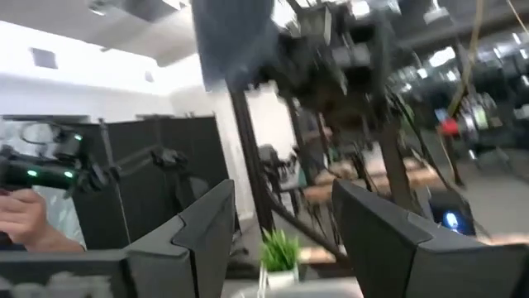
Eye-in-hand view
Tell me if the plant would slide into a 6 cm opening without touching the sides. Answer yes or no.
No
